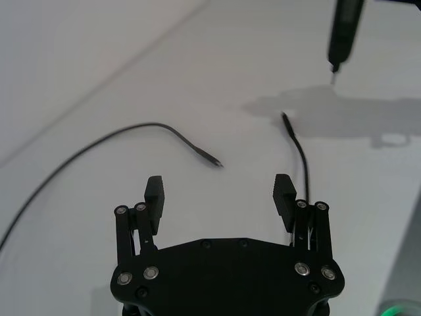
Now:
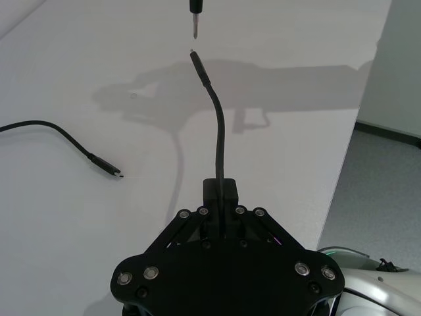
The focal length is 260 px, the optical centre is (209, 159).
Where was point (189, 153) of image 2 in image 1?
[278, 154]
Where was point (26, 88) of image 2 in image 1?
[146, 100]
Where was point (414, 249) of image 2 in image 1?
out of view
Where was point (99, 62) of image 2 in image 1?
[199, 83]
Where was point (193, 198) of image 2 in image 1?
hidden
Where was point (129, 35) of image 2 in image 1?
[222, 64]
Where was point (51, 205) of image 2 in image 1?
[166, 183]
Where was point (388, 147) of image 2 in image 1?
out of view
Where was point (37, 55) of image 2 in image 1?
[152, 78]
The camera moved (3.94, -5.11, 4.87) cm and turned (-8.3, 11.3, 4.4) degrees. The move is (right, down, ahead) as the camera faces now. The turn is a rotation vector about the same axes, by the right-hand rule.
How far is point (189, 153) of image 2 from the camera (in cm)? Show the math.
Same point in image 1: (278, 154)
Lens distortion: small
With the camera's turn undone = (278, 154) rotated by (8.3, -11.3, -4.4) degrees = (224, 113)
Disparity in y = 113 - 153 = -40 px
Pixels from centre = 113 - 159 = -46 px
Depth = (focal length * move down - pixels from centre * move ahead) / disparity = (260 * (-5.11) - (-46) * 4.87) / (-40) = (-1328.6 - (-224.02)) / (-40) = -1104.58 / (-40) = 27.6 cm
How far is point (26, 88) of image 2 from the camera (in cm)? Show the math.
Same point in image 1: (146, 100)
Lens distortion: small
With the camera's turn undone = (146, 100) rotated by (8.3, -11.3, -4.4) degrees = (77, 60)
Disparity in x = 77 - 26 = 51 px
Pixels from centre = 77 - 209 = -132 px
Depth = (focal length * move right - pixels from centre * move ahead) / disparity = (260 * 3.94 - (-132) * 4.87) / 51 = (1024.4 - (-642.84)) / 51 = 1667.24 / 51 = 32.7 cm
